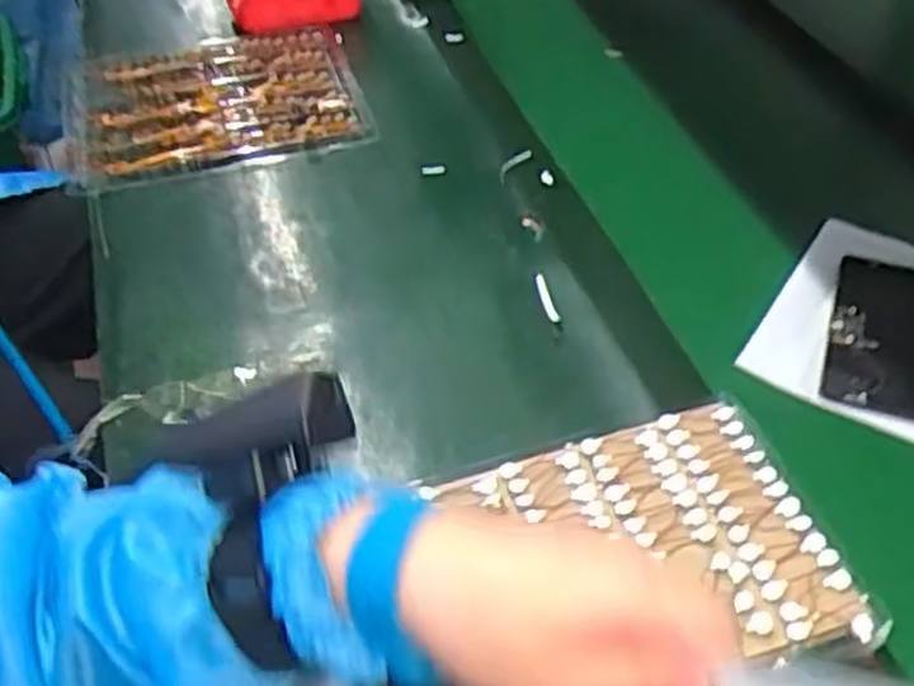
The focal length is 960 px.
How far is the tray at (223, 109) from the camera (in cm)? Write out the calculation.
Opposite edges: (77, 129), (356, 83)
Actual span ~ 26.8 cm
Span in pixels = sqrt((356 - 77)**2 + (129 - 83)**2) = 283 px
Distance from the camera = focal length * actual span / span in pixels = 960 * 26.8 / 283 = 90.9 cm
